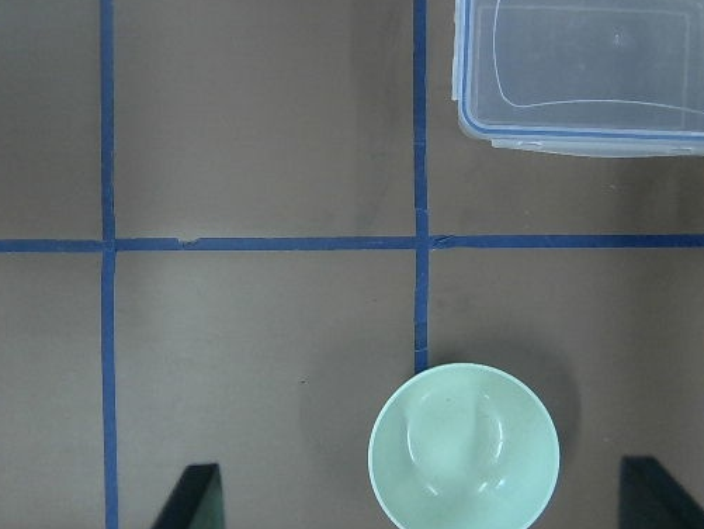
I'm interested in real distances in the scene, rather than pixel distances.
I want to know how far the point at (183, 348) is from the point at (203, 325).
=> around 0.9 in
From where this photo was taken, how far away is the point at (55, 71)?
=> around 19.9 in
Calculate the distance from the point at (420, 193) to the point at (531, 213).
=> around 3.4 in
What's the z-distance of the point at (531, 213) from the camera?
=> around 19.7 in
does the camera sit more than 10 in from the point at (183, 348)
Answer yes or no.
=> yes
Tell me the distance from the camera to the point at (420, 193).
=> around 19.8 in
